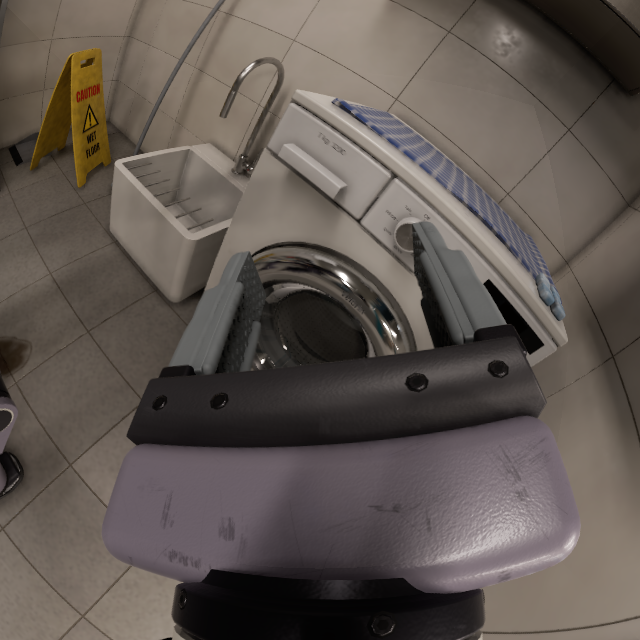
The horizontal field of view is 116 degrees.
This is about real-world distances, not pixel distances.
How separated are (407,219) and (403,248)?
4.4 centimetres

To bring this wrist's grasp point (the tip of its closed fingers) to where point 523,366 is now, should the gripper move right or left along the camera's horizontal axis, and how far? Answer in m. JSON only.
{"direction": "right", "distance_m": 0.036}

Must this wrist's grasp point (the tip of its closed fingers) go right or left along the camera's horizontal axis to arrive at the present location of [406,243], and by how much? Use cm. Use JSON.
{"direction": "right", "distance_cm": 12.0}

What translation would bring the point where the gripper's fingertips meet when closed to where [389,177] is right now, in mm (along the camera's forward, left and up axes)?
(275, -96, 181)

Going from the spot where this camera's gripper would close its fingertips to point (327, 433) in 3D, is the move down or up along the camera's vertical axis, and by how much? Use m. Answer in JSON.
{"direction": "down", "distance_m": 0.050}

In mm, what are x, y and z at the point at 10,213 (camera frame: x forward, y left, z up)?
(821, 1306, 450)

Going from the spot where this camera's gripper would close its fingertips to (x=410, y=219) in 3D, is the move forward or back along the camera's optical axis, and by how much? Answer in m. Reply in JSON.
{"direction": "forward", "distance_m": 0.278}

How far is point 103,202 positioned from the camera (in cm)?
112.4

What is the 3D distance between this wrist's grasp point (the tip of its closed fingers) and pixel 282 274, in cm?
42.0

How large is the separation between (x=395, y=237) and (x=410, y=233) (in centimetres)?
2.5

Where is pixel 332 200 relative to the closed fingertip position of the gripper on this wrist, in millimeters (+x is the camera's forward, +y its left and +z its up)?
(347, -14, 169)

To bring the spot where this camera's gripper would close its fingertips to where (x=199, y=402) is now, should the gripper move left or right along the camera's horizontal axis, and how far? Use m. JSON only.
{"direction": "left", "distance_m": 0.035}

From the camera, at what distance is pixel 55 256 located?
876mm

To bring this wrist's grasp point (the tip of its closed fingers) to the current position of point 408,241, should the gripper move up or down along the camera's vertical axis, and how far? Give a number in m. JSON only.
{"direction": "up", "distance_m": 0.086}

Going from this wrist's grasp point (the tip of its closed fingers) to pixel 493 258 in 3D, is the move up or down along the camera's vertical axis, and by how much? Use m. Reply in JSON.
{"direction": "up", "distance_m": 0.061}

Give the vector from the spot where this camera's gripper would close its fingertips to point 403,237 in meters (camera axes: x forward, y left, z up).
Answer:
(0.290, -0.115, 0.092)

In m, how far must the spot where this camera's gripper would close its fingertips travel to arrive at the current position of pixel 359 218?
0.366

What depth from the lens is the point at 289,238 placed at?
571mm

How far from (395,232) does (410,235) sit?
2.3 cm

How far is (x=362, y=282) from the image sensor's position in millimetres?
511
